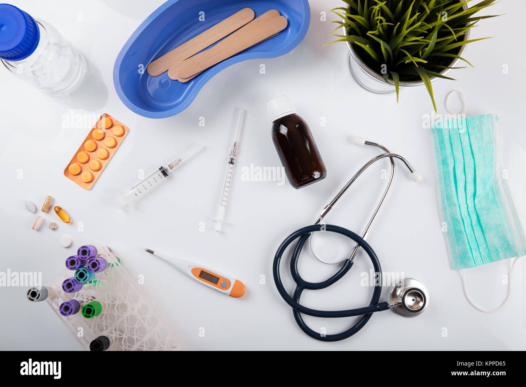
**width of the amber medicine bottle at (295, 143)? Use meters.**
0.041 meters

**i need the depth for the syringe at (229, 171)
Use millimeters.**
492 millimeters

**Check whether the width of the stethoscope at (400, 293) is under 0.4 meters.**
yes

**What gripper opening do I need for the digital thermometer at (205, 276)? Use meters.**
0.020 meters

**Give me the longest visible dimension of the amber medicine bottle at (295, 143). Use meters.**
0.101 meters

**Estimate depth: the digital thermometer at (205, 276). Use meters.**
0.483 meters

